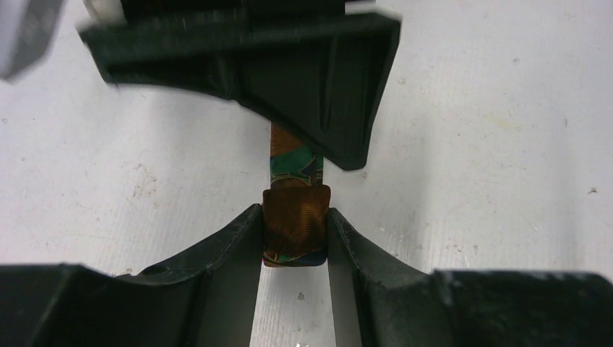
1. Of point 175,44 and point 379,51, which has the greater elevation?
point 175,44
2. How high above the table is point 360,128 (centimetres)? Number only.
8.1
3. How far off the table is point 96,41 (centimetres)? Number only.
14.6
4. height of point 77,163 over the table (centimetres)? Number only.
0.0
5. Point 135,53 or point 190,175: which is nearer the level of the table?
point 190,175
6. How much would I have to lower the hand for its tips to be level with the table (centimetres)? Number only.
7.2
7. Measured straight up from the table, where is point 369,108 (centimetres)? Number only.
8.9
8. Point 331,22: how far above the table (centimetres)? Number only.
12.7
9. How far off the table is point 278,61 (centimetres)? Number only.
11.6
